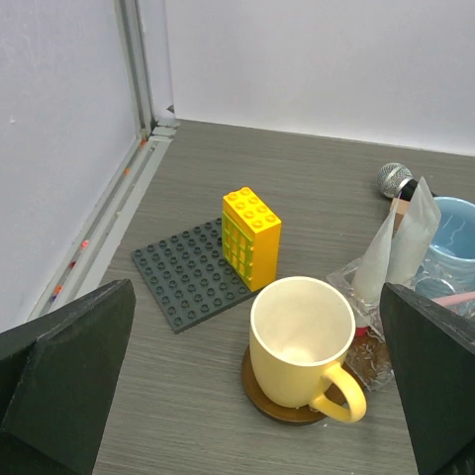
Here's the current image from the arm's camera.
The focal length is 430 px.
Q: Tell me the gap between the fingertips and the yellow mug seen at <302, 314>. Give it in inches.
A: 9.4
Q: what sideways move puts the gripper in line with the light blue mug seen at <465, 246>? Give it in inches.
A: 9.1 to the right
Q: How far away does the light blue mug seen at <465, 246> sit from the point where this was shot? Give it in inches.
A: 18.8
Q: The gripper needs to line up with the grey baseplate seen at <197, 287>; what side-to-side move does that take? Give it in inches.
A: 2.8 to the left
Q: Given the gripper's current pointing direction, how far ahead of the fingertips is the yellow brick seen at <249, 220>? Give it in inches.
A: 8.3
